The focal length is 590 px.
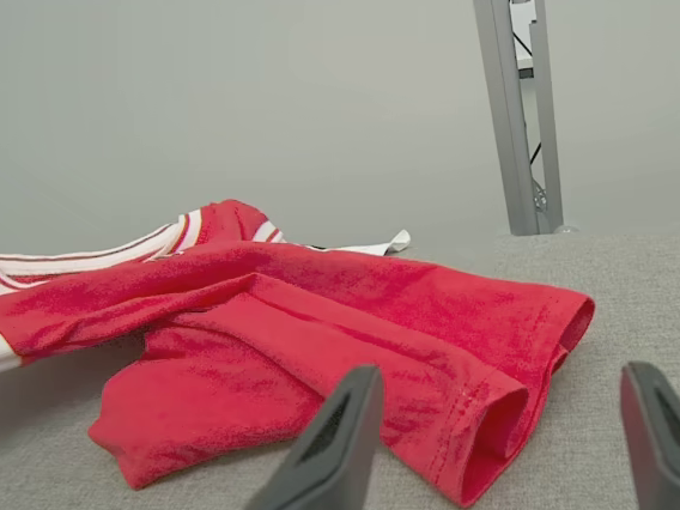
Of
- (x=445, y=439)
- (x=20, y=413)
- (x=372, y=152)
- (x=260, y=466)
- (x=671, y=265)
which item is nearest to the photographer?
(x=445, y=439)

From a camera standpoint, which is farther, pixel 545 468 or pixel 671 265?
pixel 671 265

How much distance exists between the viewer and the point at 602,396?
0.218 m

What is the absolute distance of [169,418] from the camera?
0.258 metres

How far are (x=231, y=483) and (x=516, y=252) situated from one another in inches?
9.13

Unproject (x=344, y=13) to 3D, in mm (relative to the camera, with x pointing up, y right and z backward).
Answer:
(248, 8, -664)

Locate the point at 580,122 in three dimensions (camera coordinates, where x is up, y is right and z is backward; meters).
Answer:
(0.149, 0.260, -0.632)

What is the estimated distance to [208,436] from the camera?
0.810 ft

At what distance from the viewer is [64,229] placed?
35.80 inches

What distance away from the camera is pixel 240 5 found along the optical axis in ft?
2.287

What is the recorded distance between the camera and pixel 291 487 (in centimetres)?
7.8

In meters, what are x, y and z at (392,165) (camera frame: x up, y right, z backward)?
(0.104, 0.061, -0.717)

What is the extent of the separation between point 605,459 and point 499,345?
0.063 meters

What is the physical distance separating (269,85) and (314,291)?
1.557 feet

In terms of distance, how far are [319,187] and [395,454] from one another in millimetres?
566

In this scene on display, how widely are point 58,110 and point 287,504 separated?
0.841m

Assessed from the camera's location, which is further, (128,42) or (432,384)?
(128,42)

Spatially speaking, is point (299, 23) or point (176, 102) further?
point (176, 102)

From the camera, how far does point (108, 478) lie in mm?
267

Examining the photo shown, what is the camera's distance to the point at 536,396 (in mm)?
209

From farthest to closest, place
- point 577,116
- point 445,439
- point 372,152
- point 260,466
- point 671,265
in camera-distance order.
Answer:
point 372,152 > point 577,116 > point 671,265 > point 260,466 > point 445,439

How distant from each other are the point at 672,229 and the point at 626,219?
316mm

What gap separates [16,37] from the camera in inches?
31.50
